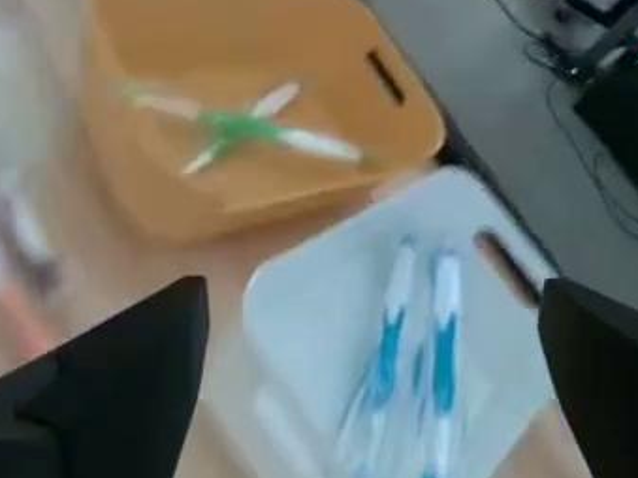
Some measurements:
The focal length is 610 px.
To sit in the horizontal centre of the image, should the orange bin at <207, 36> move right or left?
A. right
B. left
A.
Would 700 millimeters of travel straight ahead put the fingertips further forward than the orange bin at <207, 36>?
A. No
B. Yes
B.
Considering only down and up in the image, which one brings the gripper closer to the orange bin at <207, 36>?
A. up
B. down
A.
